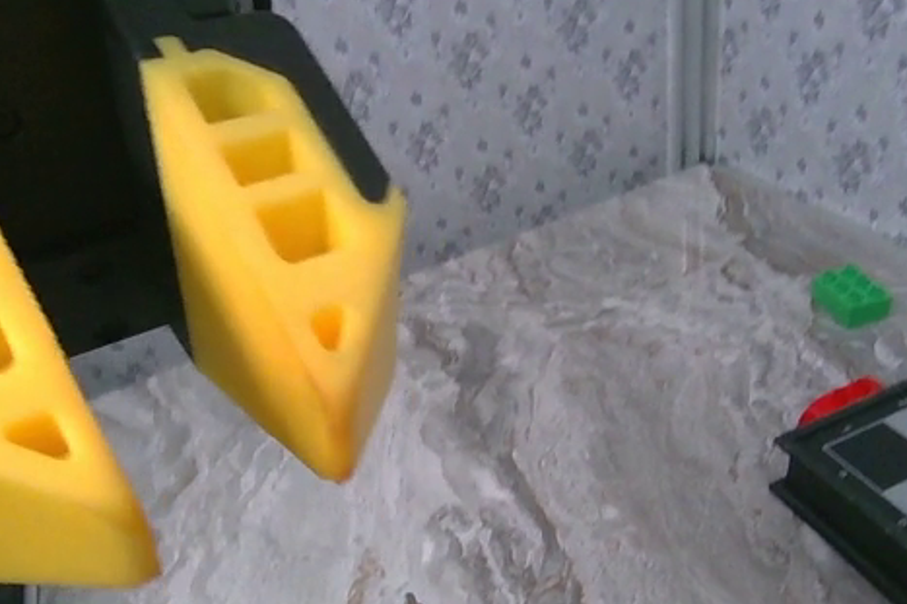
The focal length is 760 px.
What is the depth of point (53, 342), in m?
0.084
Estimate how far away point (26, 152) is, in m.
0.124
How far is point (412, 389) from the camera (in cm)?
60.5
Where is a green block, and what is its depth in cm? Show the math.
Location: (853, 300)
Edge pixels: (824, 273), (877, 319)
Size in pixels = √((877 - 824)² + (319 - 273)²) = 70 px
Actual size ≈ 5.1 cm
Depth = focal length · actual size / size in pixels = 760 · 5.1 / 70 = 55.4 cm
